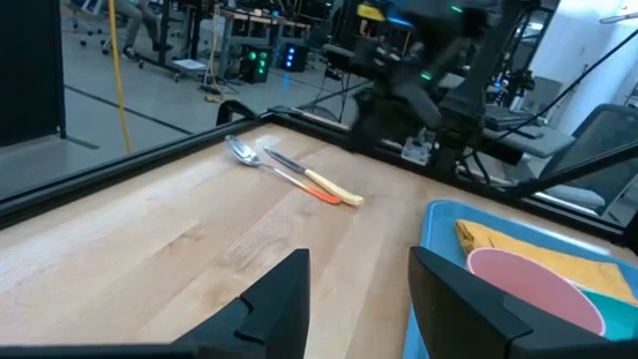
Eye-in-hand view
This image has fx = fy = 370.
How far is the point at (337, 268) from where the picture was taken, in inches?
15.2 in
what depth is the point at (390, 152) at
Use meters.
0.750 m
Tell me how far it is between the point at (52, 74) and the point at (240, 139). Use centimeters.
222.4 cm
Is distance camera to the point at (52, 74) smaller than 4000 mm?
yes
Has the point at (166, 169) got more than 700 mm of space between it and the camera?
no
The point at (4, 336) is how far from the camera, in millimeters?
232 mm
